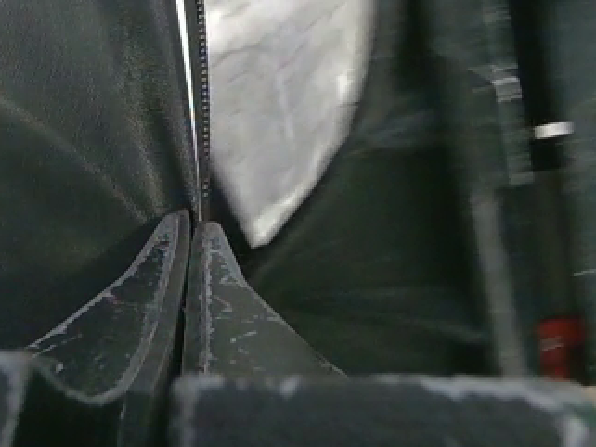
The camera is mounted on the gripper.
Question: Where along the depth axis is the point at x=401, y=227, counting from the camera? Give it in cm. No need to be exact.
Answer: 14 centimetres

Question: From the point at x=401, y=227, how far is the point at x=30, y=190? Give it in cm. No need to be exact.
Answer: 10 centimetres

Question: How far away does the point at x=30, y=190 sit from the point where this was shot? Give it in cm. No need to be exact.
Answer: 18 centimetres

Question: Calculate the distance from the point at x=342, y=323 to the point at x=548, y=141. Give it in cm. No need to be exact.
Answer: 6 centimetres

Question: Assess if the point at x=342, y=323 is at a larger distance from the camera than the point at x=507, y=366.
Answer: yes

